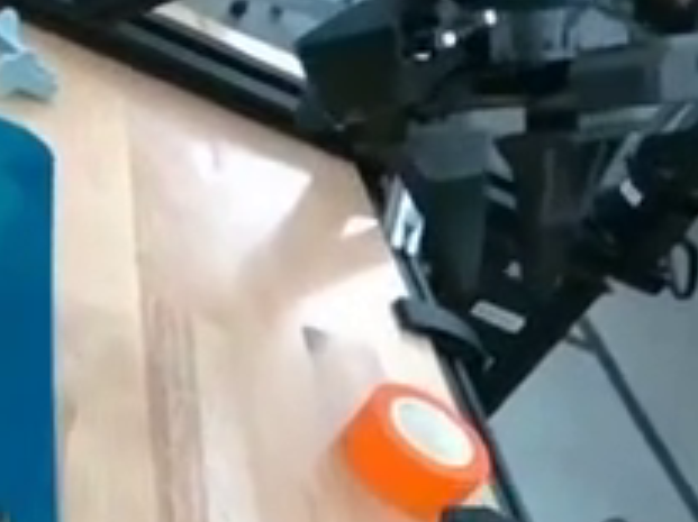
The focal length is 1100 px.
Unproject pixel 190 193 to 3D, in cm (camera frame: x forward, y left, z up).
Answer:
(62.8, 9.2, 3.9)

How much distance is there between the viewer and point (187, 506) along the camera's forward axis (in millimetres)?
403

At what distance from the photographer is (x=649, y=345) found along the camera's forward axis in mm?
3460

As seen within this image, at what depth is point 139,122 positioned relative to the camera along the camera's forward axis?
67.0cm

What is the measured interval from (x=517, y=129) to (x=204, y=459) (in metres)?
0.175

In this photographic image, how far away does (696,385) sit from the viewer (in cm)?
339.7

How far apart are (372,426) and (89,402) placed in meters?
0.132

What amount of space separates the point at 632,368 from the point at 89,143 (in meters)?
2.794

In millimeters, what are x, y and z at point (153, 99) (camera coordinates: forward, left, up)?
(714, 129, 106)

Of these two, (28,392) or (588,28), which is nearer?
(28,392)

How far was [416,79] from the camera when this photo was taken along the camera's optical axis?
41.0cm

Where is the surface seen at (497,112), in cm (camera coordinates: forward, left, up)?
(43.8, -5.3, 5.5)

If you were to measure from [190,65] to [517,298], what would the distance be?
322 millimetres

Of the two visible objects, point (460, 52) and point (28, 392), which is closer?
point (28, 392)

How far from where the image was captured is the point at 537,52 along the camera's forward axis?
1.392 ft

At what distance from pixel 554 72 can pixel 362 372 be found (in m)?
0.200

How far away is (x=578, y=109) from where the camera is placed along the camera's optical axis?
41.6 centimetres

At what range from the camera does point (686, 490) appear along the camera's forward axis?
2777 mm

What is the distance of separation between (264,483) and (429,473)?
76 millimetres

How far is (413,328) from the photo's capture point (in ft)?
2.094
